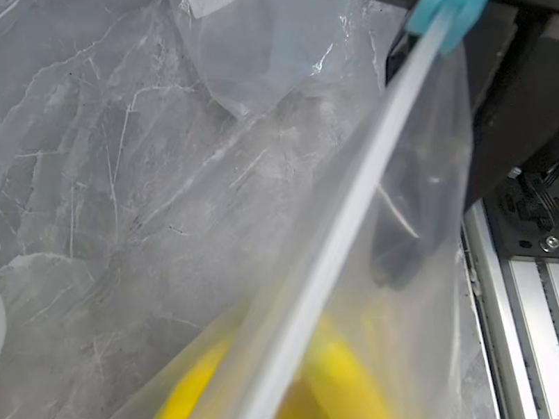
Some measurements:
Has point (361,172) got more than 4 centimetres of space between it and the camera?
yep
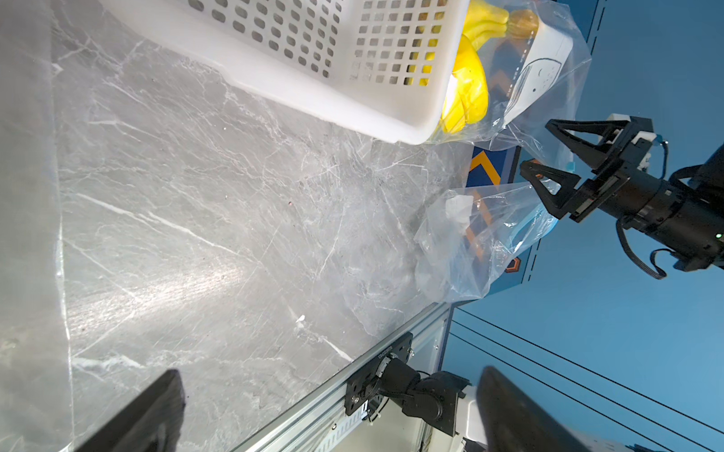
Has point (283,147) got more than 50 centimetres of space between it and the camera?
nope
